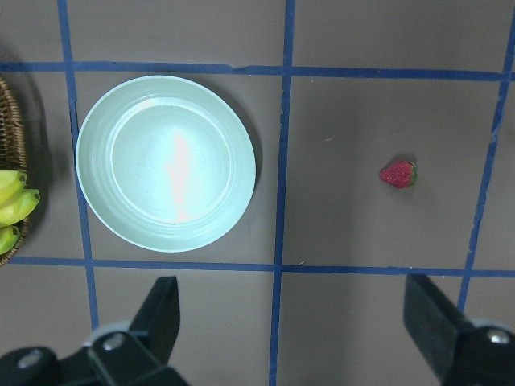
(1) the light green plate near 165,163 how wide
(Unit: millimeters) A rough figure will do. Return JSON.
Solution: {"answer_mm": 197}
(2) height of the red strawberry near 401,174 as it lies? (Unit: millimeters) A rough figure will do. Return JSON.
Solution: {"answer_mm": 29}
